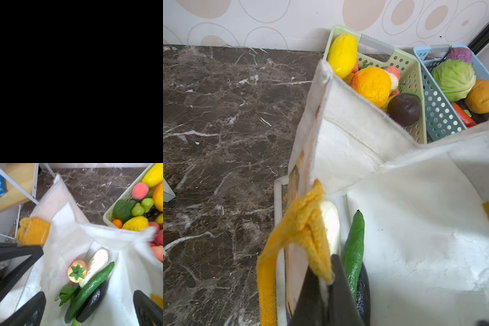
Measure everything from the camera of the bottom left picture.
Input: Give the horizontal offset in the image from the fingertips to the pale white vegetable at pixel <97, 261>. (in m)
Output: Right 0.024 m
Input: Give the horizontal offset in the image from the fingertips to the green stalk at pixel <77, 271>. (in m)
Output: Left 0.029 m
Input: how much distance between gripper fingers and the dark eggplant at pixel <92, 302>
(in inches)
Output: 7.5 in
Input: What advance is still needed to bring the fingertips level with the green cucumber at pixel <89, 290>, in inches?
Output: 4.2 in
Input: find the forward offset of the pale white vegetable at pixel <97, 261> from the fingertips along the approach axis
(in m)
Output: 0.150 m
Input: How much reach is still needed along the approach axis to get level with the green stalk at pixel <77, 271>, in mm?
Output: 120 mm
